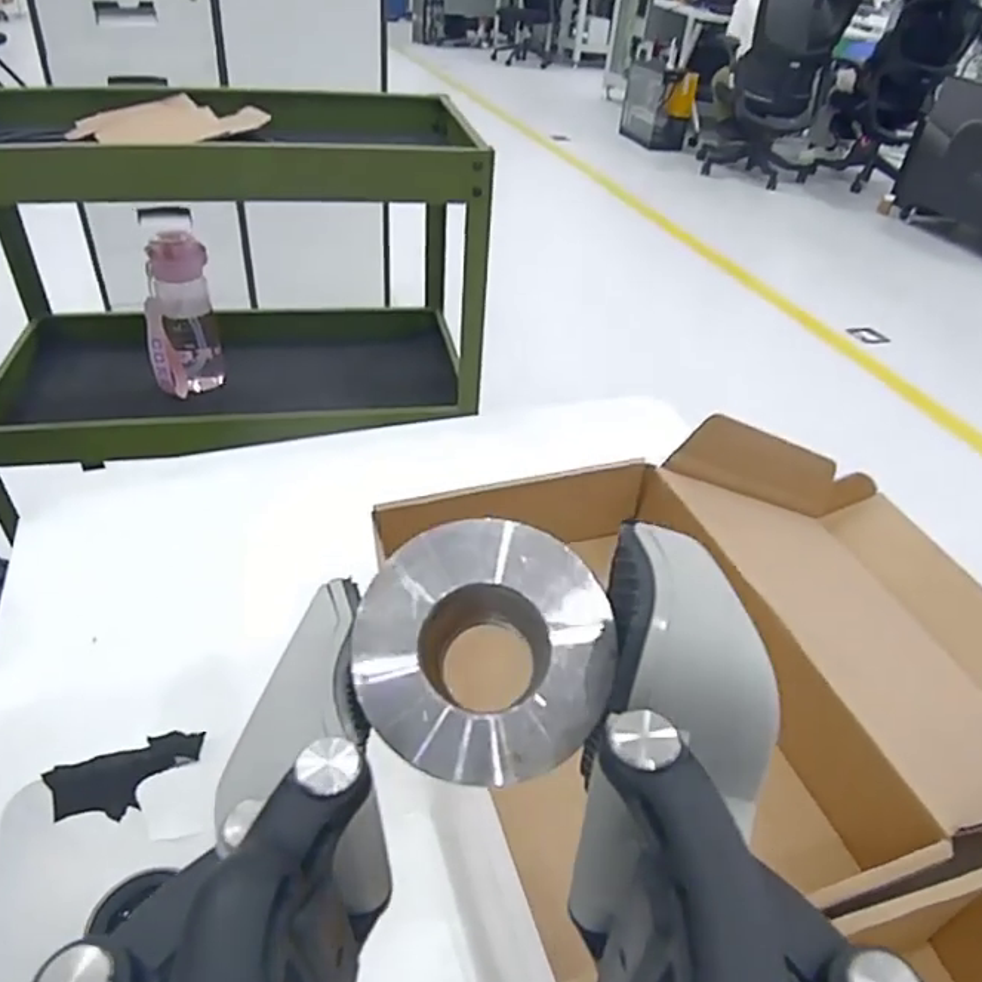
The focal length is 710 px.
Determine the physical width of the grey metal cylinder at (458, 578).
~4.0cm
What depth would a depth sensor at the camera report for the grey metal cylinder at (458, 578)?
~11.2cm
